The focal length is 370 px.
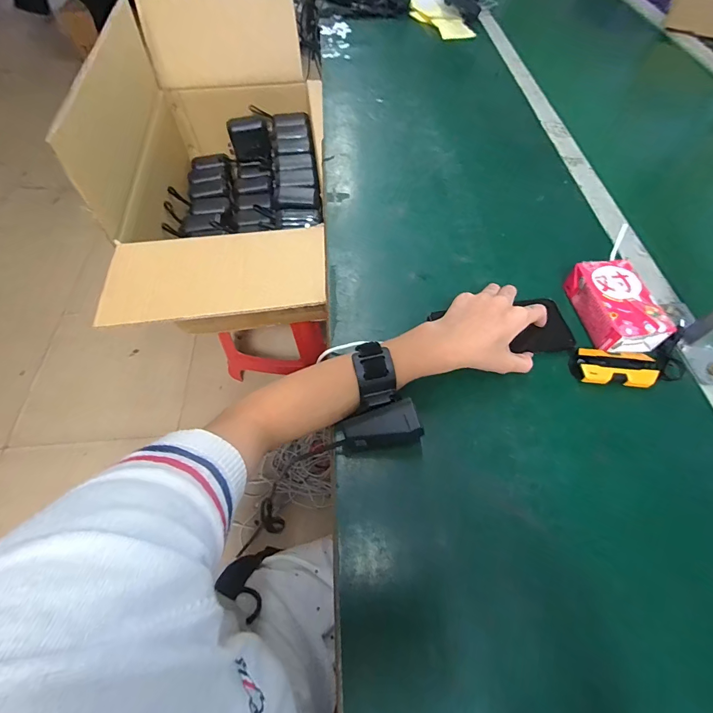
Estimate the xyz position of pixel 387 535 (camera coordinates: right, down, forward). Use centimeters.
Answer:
(2.7, 15.2, 31.6)

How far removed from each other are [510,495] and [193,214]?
898 mm

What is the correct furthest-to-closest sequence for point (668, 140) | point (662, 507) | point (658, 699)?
point (668, 140), point (662, 507), point (658, 699)

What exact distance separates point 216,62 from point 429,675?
3.731 feet

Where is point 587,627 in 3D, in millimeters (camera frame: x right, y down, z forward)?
(181, 212, 287)

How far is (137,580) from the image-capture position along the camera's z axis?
0.507 feet

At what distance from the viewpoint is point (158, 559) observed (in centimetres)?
16.5

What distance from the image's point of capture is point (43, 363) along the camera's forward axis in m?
1.316

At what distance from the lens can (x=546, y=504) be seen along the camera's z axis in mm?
332

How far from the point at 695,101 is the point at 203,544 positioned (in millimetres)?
1300

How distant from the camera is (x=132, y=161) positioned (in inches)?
26.85

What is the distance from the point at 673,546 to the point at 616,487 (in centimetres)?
5.7

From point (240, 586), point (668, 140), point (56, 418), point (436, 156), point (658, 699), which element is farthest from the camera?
point (56, 418)

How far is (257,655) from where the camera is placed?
0.244 metres

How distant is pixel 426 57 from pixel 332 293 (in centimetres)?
71.4

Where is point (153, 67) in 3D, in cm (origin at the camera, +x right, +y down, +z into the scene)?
(-44.3, -63.3, 82.5)

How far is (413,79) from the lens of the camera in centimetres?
76.7

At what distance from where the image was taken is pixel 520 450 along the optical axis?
1.174 ft

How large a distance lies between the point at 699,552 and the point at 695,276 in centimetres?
62.2

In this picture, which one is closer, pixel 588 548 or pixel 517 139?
pixel 588 548

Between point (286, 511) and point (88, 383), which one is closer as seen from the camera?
point (286, 511)

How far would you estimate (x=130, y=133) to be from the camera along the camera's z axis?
0.683m

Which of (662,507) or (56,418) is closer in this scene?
(662,507)
